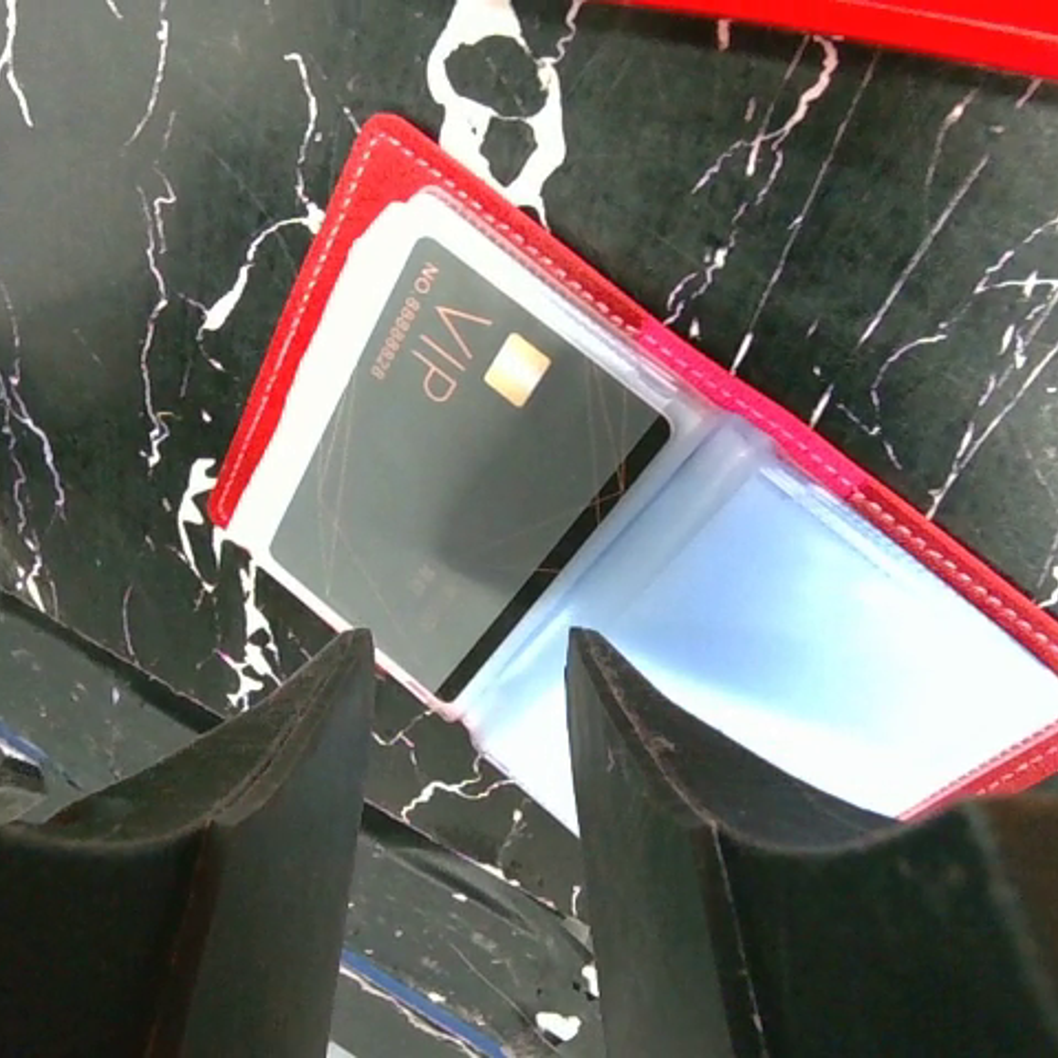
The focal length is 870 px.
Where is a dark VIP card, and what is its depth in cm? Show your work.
Pixel: (479, 450)
Opposite edges: (344, 394), (563, 565)
Size in the image = √((563 − 344)² + (565 − 394)²) = 278 px
Physical size ≈ 5.3 cm
Distance from the camera = focal length × physical size ÷ size in the image = 870 × 5.3 ÷ 278 = 16.6 cm
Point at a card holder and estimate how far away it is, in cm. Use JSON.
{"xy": [587, 474], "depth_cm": 15.0}
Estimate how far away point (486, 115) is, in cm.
13.9
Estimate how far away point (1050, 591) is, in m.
0.14
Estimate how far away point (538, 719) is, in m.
0.18
